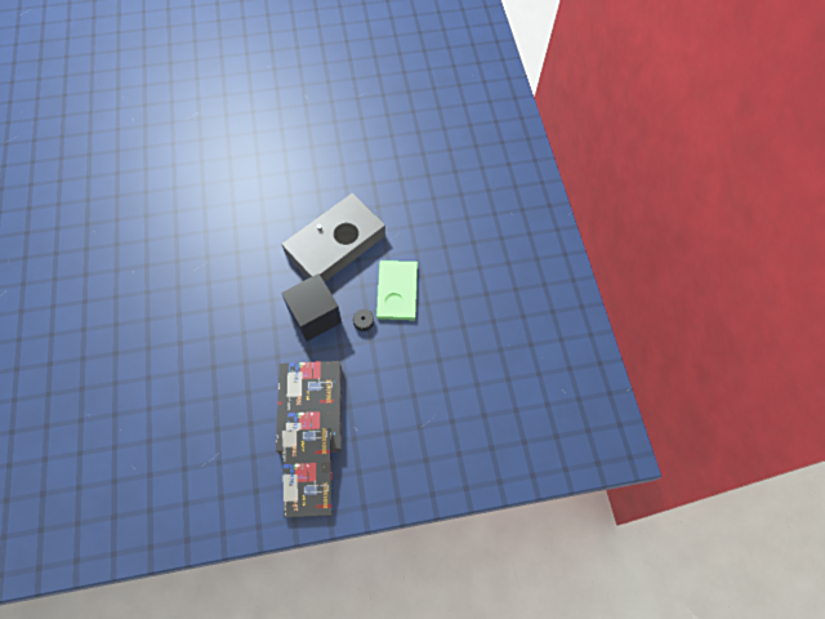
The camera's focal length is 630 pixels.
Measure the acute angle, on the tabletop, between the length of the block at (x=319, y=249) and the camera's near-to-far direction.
46°
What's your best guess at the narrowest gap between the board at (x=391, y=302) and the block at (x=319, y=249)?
1.1 inches
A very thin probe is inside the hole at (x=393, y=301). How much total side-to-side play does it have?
1.0 inches
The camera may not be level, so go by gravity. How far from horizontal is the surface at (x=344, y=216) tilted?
1°
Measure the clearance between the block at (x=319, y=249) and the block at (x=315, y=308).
0.3 inches
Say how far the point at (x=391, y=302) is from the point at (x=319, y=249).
4.6 inches
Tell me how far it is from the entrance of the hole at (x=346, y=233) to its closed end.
1.0 inches
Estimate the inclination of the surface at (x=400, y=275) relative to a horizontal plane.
0°
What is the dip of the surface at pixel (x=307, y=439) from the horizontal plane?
17°
